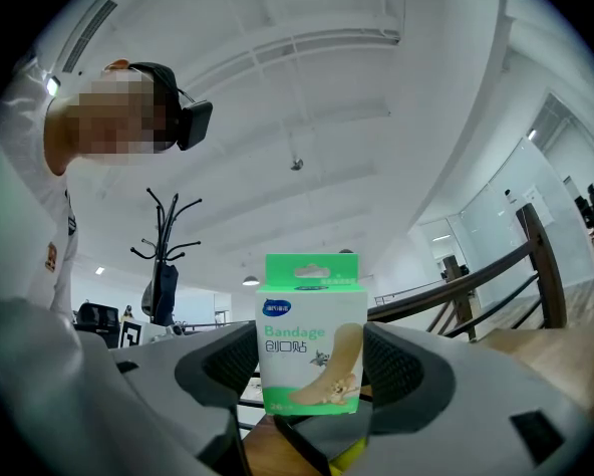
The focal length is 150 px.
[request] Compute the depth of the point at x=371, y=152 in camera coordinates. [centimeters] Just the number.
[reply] 305.7
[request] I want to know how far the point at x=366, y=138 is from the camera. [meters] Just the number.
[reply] 2.749
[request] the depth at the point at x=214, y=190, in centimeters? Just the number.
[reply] 345.6
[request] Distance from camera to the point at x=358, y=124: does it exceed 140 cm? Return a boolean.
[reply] true
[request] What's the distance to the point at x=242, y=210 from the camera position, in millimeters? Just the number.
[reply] 4257
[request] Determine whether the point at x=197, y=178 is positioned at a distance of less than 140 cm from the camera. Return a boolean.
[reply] false
